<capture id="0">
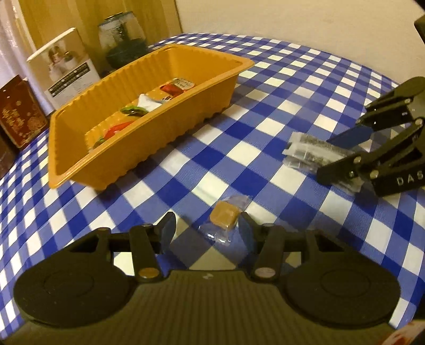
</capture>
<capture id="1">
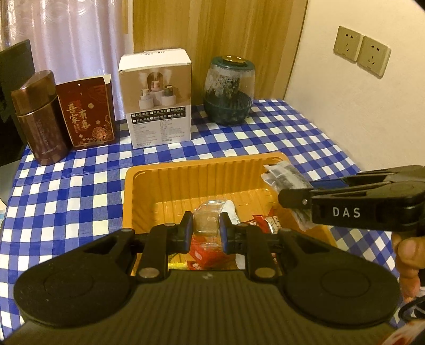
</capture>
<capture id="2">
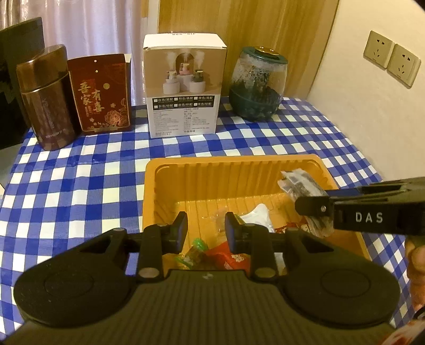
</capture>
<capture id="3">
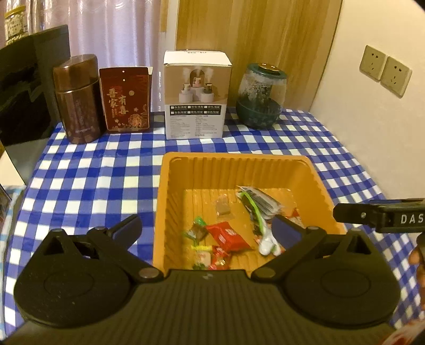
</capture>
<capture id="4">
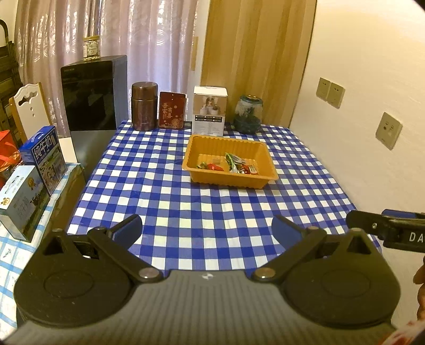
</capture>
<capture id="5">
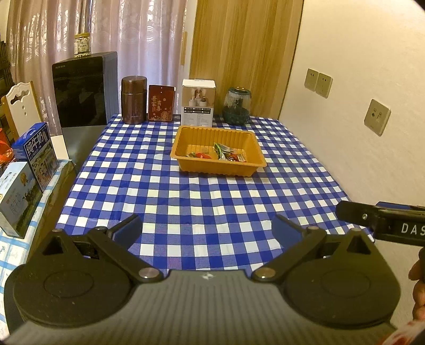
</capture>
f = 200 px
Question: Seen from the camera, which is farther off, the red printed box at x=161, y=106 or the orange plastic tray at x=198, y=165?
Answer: red printed box

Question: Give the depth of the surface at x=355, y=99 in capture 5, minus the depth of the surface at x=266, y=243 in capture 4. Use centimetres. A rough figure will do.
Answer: 8

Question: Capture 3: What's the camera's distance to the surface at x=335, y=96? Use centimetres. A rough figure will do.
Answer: 53

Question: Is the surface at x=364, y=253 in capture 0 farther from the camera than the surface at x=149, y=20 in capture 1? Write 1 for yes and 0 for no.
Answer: 0

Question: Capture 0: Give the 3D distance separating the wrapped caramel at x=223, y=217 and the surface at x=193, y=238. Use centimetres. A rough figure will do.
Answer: 3

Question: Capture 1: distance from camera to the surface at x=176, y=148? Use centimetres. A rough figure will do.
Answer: 42

